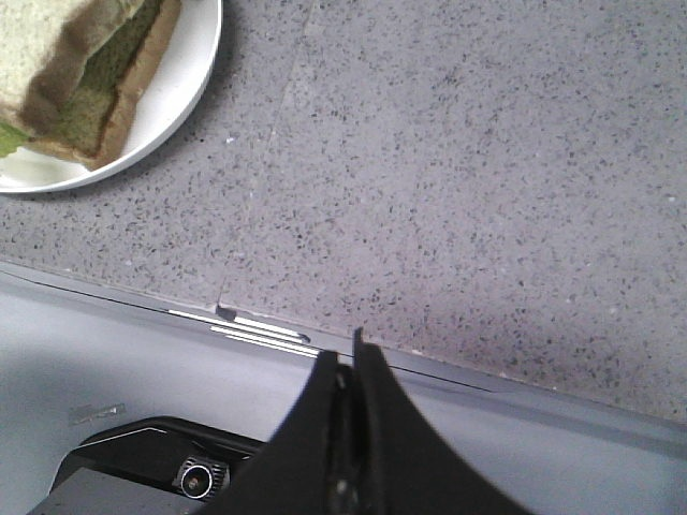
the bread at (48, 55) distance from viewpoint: 21.7 centimeters
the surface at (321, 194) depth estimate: 26.4 centimeters
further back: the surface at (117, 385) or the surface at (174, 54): the surface at (117, 385)
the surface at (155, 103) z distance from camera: 27.2 centimeters
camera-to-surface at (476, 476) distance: 6.8 centimeters
